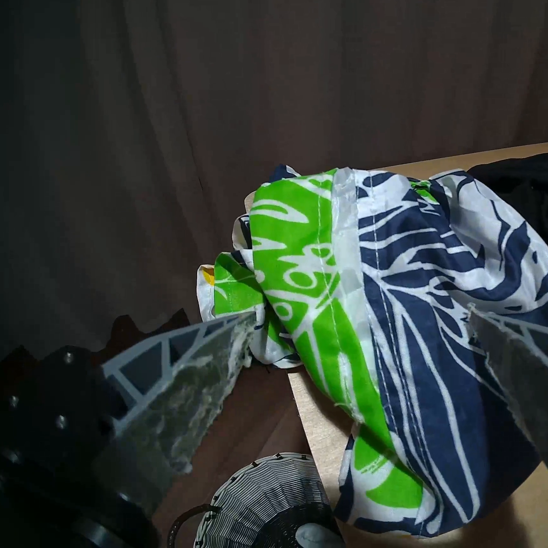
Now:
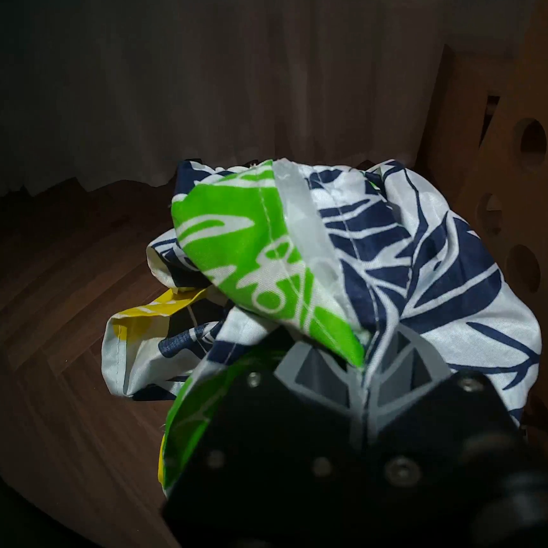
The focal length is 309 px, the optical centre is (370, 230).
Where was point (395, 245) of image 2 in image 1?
moved
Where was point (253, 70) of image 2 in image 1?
[163, 243]
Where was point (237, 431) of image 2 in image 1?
on the gripper
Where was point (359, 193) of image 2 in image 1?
moved
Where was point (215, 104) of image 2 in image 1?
[135, 273]
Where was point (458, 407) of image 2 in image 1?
on the gripper
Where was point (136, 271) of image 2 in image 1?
hidden
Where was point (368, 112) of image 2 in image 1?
hidden
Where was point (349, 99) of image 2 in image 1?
hidden
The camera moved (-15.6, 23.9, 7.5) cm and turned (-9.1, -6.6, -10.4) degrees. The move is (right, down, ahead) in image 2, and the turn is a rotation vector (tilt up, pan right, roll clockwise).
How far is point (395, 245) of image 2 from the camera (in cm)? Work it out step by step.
Match in image 1: it moved, so can't triangulate
Depth ≈ 12.0 cm
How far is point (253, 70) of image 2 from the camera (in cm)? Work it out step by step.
Match in image 1: (163, 243)
Lens distortion: too large to triangulate
Depth ≈ 80.7 cm
